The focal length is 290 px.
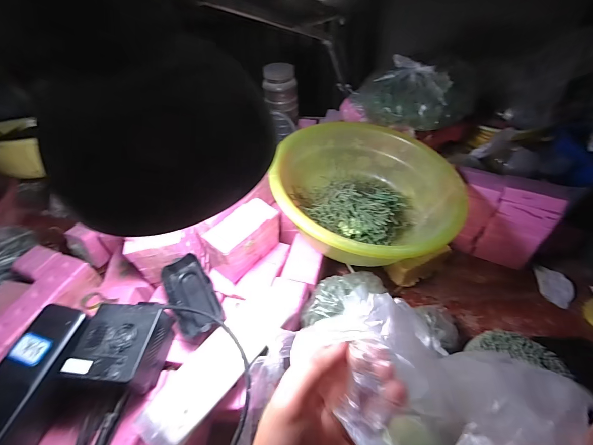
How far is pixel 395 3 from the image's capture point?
92.3 centimetres

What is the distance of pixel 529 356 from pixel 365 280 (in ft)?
0.632

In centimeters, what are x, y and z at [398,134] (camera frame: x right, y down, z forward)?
(19.1, -16.5, 54.0)

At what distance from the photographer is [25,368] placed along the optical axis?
27.9 centimetres

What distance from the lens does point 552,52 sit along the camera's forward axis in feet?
1.843

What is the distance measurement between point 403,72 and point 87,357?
0.597 meters

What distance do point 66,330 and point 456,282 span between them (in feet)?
1.669

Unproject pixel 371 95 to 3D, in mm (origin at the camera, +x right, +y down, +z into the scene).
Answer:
(137, -230, 526)

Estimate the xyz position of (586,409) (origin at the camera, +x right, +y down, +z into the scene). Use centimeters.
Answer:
(14.3, 9.2, 14.3)

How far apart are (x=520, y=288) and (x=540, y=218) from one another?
0.116 meters

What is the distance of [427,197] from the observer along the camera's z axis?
0.460 metres

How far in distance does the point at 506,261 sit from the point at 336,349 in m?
0.376

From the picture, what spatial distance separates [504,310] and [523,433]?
12.90 inches

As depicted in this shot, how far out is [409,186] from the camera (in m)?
0.491

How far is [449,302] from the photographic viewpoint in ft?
1.392

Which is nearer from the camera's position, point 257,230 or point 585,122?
point 257,230

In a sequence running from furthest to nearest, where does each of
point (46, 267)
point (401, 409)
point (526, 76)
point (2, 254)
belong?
point (526, 76) > point (2, 254) > point (46, 267) > point (401, 409)

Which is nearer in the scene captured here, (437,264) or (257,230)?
(257,230)

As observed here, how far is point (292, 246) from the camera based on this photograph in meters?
0.432

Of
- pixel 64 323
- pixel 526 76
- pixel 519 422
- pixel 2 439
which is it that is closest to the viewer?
pixel 519 422

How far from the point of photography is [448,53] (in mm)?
838

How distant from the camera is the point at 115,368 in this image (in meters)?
0.273

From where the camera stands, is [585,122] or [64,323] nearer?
[64,323]
